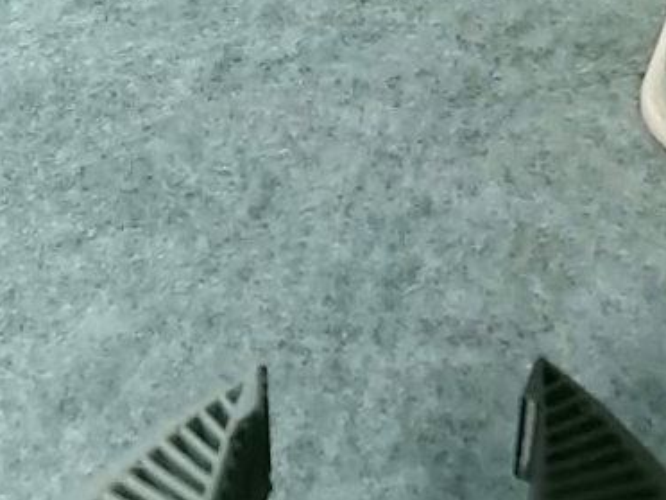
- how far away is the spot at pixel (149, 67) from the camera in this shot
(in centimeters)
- Somewhere near 19.1cm.
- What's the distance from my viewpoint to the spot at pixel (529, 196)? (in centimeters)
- Close to 16.5cm.
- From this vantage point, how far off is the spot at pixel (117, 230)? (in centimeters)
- 17.9cm from the camera.
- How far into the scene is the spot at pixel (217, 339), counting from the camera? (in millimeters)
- Approximately 167mm.
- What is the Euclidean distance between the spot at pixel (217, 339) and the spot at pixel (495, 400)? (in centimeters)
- I get 5.7cm.
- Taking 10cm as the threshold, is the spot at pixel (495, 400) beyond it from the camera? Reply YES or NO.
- YES
